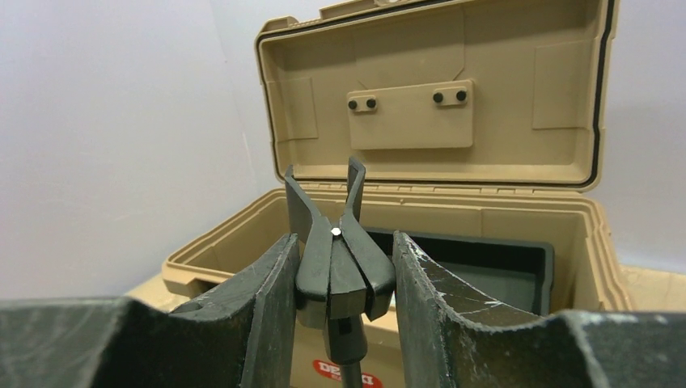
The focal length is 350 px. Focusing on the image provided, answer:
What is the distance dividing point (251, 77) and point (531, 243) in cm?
71.4

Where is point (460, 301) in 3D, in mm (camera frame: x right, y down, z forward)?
(25, 23, 80)

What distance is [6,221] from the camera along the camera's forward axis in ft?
1.866

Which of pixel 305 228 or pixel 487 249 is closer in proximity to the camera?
pixel 305 228

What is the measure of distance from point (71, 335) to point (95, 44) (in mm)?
810

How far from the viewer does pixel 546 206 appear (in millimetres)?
395

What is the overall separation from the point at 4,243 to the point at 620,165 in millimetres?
970

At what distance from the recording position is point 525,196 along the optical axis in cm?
40.6

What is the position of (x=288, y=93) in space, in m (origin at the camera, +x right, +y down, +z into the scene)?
(-0.096, -0.166, 0.553)

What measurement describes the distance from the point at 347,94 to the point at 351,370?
41.3 centimetres

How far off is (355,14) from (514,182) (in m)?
0.287

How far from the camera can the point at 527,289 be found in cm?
41.1

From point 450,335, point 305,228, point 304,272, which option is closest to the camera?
point 450,335

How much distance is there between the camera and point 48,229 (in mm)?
614

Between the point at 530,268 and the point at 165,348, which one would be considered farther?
the point at 530,268

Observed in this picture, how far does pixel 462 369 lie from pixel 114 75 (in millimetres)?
822

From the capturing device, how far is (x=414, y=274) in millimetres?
102

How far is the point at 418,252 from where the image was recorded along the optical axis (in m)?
0.116

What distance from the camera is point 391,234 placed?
476 millimetres

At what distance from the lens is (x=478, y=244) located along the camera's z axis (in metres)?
0.428

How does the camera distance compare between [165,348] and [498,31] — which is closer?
[165,348]

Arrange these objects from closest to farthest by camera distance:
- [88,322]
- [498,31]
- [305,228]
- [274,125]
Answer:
1. [88,322]
2. [305,228]
3. [498,31]
4. [274,125]

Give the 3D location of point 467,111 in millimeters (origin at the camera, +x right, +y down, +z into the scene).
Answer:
(146, -108, 435)
